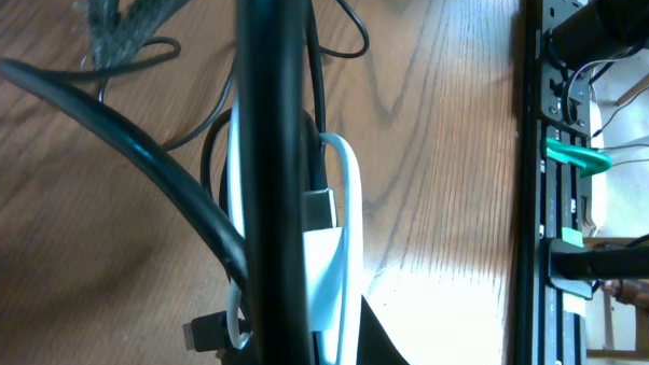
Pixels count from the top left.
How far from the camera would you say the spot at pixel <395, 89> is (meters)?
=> About 0.356m.
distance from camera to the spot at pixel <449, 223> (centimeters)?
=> About 32.8cm.
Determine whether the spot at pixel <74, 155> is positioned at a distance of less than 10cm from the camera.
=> No.
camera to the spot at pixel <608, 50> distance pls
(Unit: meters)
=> About 0.365m.
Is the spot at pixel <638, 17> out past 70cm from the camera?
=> No.
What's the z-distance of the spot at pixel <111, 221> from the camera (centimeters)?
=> About 24.1cm.
